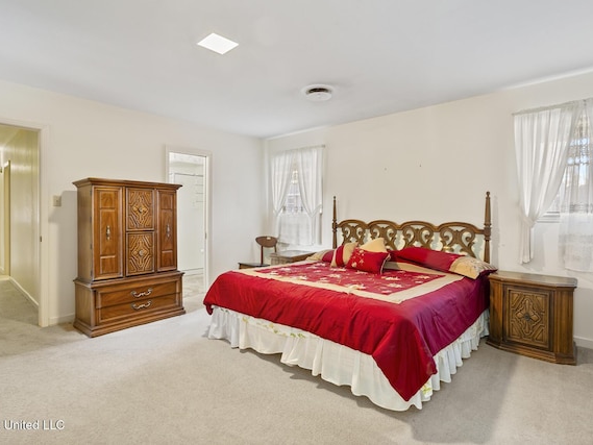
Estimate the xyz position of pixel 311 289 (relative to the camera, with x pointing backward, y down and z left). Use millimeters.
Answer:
(-2736, 548, -122)

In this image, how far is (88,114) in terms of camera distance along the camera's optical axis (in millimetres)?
3987

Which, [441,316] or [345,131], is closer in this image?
[441,316]

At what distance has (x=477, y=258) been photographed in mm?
3532

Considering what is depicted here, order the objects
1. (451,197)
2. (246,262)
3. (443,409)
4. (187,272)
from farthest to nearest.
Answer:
(187,272)
(246,262)
(451,197)
(443,409)

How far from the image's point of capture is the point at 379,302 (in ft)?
7.50

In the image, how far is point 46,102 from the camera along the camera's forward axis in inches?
146

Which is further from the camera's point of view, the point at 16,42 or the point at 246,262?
the point at 246,262

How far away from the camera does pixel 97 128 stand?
4.07 metres

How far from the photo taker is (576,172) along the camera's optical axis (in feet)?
9.91

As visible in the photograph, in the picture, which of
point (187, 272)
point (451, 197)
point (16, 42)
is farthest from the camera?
point (187, 272)

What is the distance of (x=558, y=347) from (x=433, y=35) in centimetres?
272

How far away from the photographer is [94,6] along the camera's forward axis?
85.2 inches

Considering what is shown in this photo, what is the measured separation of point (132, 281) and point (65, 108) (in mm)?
2086

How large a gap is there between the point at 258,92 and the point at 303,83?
1.80ft

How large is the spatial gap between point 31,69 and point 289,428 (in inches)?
147

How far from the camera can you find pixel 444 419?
1.98 meters

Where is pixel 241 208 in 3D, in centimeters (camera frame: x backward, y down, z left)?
(-565, -23, 93)

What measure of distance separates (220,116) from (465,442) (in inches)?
170

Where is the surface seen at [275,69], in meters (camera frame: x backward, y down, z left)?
(-3.08, -1.41, 0.19)

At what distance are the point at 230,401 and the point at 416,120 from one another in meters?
3.68

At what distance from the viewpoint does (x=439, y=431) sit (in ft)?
6.12
